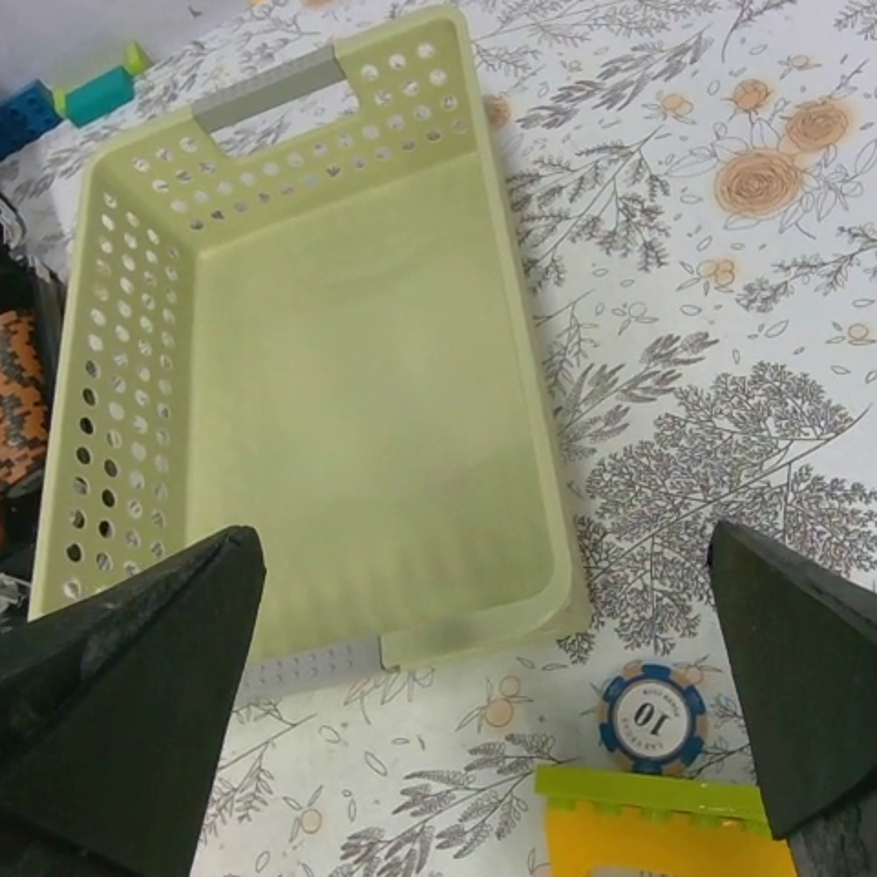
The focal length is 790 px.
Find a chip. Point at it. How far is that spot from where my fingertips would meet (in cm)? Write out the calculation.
Where the fingertips would meet: at (483, 545), depth ≈ 14.9 cm
Chip: at (655, 722), depth ≈ 29.3 cm
Forward = object depth - fingertip depth = 29.3 - 14.9 = 14.4 cm
Right of the fingertips ≈ 6.3 cm
Down from the fingertips ≈ 8.4 cm
Straight-line distance = √(forward² + right² + down²) = √(14.4² + 6.3² + 8.4²) = 17.8 cm
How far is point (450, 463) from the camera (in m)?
0.364
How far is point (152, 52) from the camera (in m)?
0.586
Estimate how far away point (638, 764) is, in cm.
28.9
